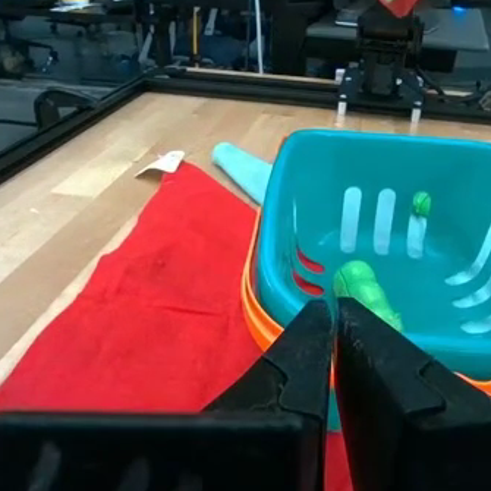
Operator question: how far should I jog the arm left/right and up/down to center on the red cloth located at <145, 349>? 9.3 cm to the left / 9.8 cm down
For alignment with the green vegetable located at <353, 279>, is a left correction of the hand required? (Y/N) N
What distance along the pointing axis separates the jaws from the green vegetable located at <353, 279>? approx. 17.4 cm
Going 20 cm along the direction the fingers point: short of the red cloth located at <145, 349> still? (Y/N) N
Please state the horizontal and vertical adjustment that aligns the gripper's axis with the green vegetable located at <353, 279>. 3.0 cm to the right / 7.0 cm down
